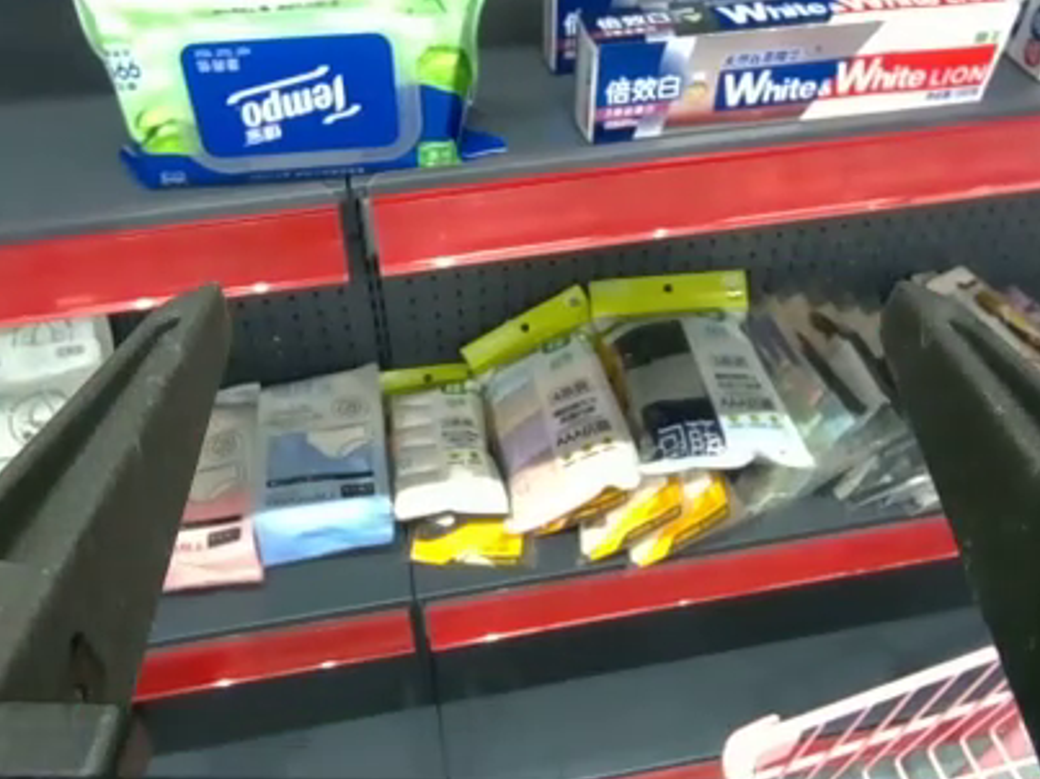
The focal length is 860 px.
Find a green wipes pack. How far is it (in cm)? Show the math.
Location: (290, 63)
Edge pixels: (106, 64), (475, 49)
Size in pixels = √((475 − 106)² + (64 − 49)²) = 369 px
Actual size ≈ 17.0 cm
Distance = focal length × actual size ÷ size in pixels = 860 × 17.0 ÷ 369 = 39.6 cm
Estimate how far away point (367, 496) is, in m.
0.751
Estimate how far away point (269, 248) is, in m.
0.431
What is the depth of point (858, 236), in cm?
89.6
